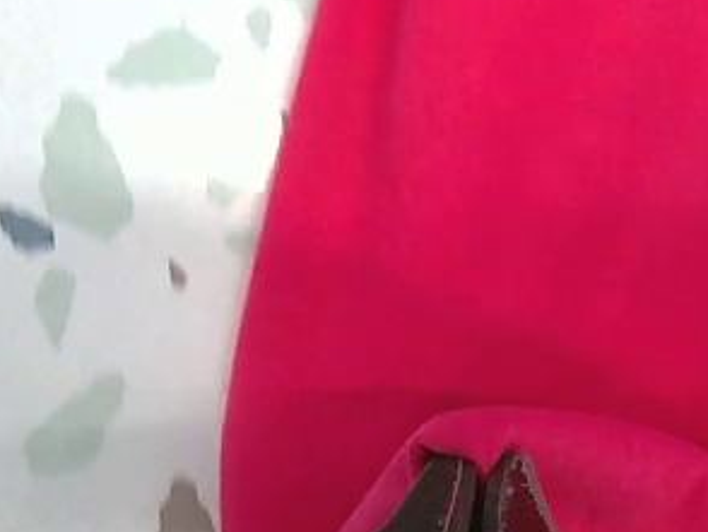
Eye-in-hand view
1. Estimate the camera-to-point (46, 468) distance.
about 7.7 inches
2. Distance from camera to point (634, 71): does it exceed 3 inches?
yes
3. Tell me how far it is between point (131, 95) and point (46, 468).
about 3.0 inches
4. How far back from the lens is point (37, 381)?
about 7.7 inches
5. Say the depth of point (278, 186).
about 7.8 inches
